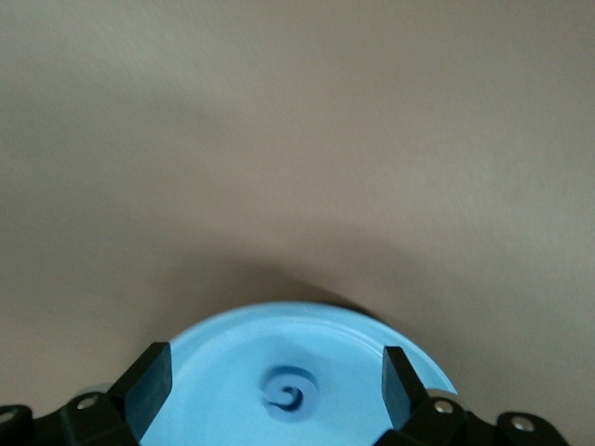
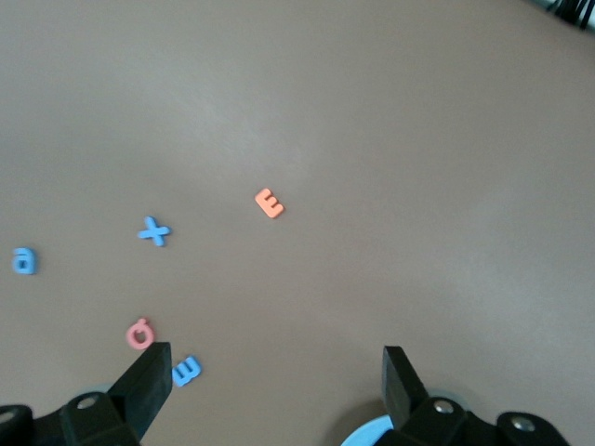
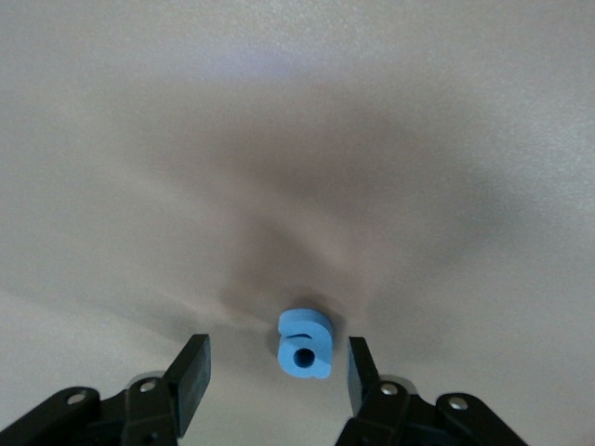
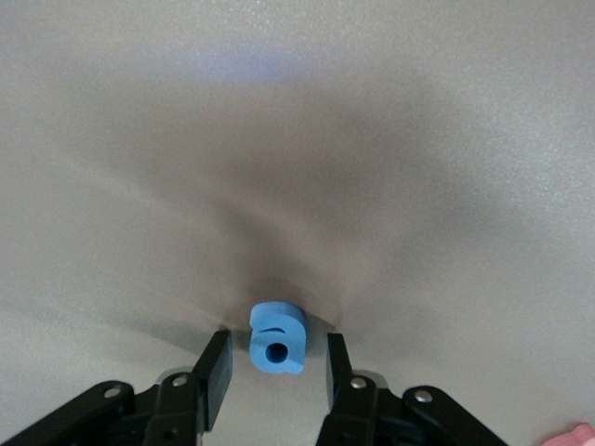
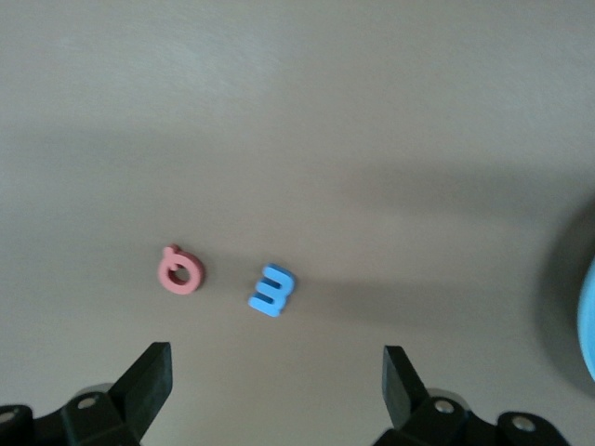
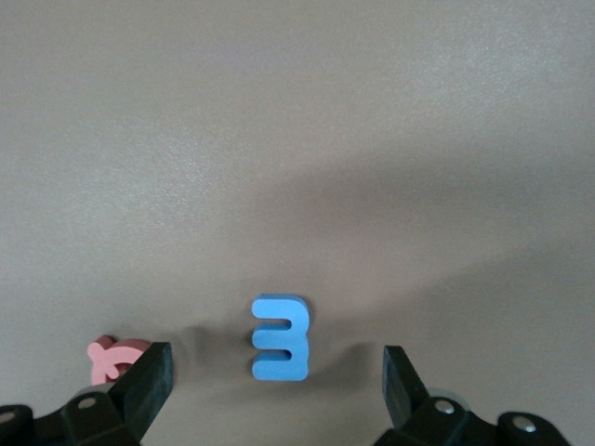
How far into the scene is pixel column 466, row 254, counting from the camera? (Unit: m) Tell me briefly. About 0.15 m from the camera.
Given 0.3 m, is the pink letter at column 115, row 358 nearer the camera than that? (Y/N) Y
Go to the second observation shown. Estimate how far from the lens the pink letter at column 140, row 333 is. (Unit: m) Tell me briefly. Depth: 0.45 m.
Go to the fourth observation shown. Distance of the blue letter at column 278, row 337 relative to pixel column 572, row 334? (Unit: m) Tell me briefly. Roughly 0.13 m in a straight line.
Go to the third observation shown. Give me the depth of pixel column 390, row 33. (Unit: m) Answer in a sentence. The camera is 0.11 m from pixel column 390, row 33.
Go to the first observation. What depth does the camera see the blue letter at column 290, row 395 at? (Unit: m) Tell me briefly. Close to 0.20 m.
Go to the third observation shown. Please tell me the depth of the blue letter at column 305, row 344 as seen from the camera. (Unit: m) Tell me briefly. Around 0.16 m.
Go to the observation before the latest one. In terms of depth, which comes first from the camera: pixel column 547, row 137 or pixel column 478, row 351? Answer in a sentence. The nearer one is pixel column 547, row 137.
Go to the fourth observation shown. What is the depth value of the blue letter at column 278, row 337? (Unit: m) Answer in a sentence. I'd estimate 0.15 m.
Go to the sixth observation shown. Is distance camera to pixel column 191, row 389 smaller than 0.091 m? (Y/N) N
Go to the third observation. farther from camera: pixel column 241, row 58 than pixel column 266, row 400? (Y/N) N
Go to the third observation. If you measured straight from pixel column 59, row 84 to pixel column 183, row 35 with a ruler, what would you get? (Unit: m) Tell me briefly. Best guess: 0.05 m.
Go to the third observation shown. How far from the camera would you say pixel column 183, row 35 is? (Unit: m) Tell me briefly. Approximately 0.12 m.
